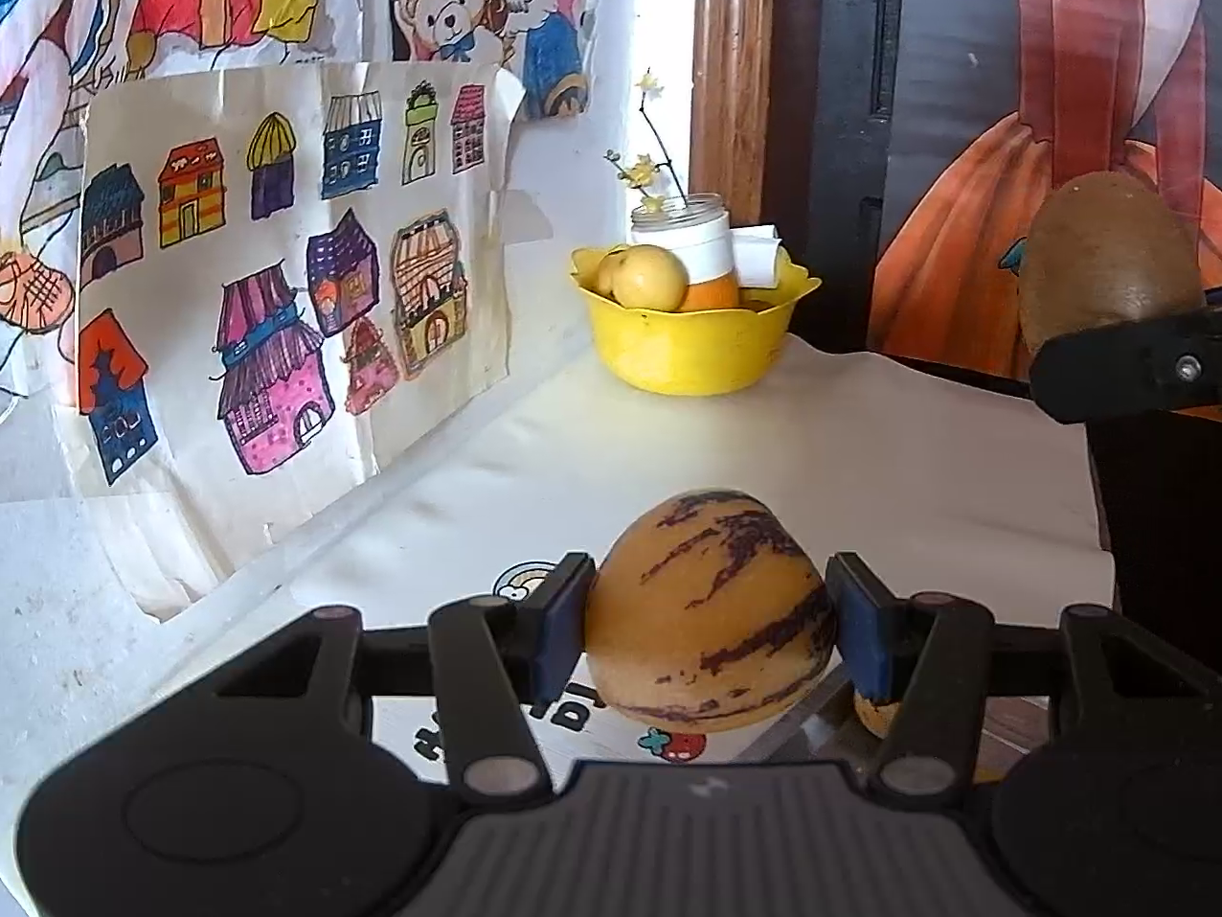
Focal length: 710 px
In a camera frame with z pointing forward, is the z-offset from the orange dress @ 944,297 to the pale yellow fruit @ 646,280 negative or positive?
Negative

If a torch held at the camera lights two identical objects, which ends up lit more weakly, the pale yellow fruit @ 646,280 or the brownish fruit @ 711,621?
The pale yellow fruit

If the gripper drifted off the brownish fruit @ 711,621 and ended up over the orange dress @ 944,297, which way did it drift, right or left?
Right

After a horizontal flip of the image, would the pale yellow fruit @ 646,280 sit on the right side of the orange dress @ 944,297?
Yes

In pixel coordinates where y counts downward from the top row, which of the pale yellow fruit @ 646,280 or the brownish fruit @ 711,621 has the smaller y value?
The pale yellow fruit

